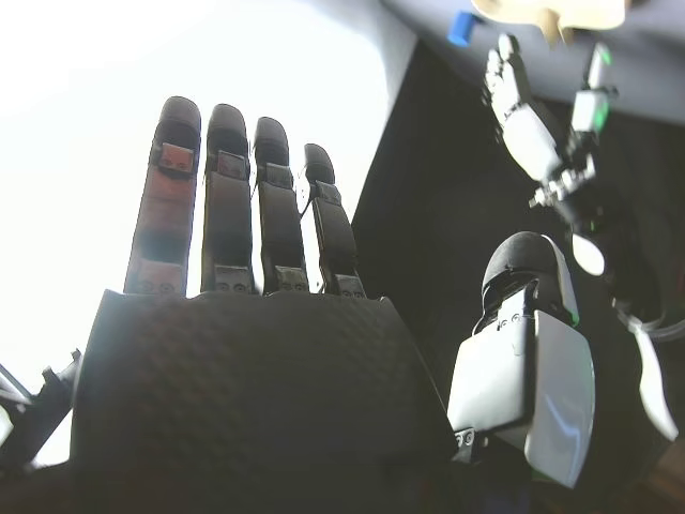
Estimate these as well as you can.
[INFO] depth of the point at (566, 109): 705mm.
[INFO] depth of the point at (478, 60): 666mm.
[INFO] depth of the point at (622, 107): 623mm.
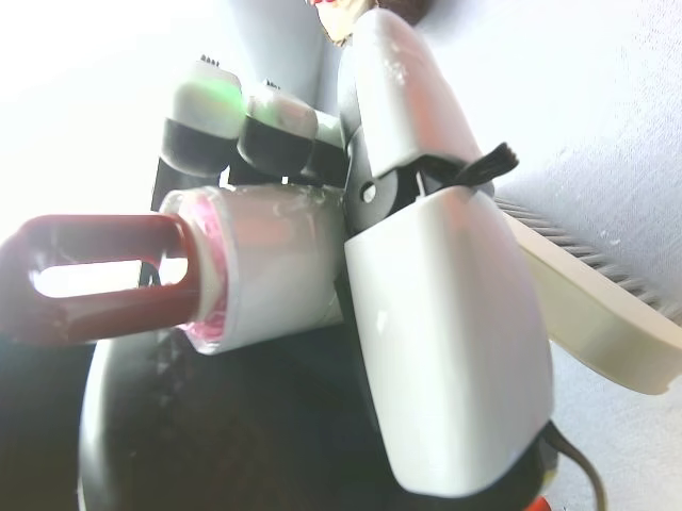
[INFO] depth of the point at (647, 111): 156mm.
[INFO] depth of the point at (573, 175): 194mm.
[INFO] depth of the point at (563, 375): 240mm.
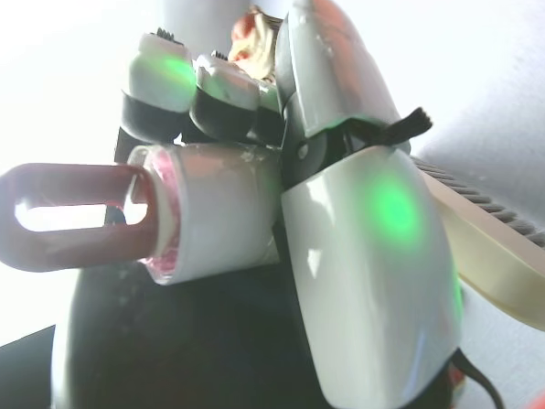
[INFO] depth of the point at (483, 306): 221mm.
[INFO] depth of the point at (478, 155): 200mm.
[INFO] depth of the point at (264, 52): 252mm.
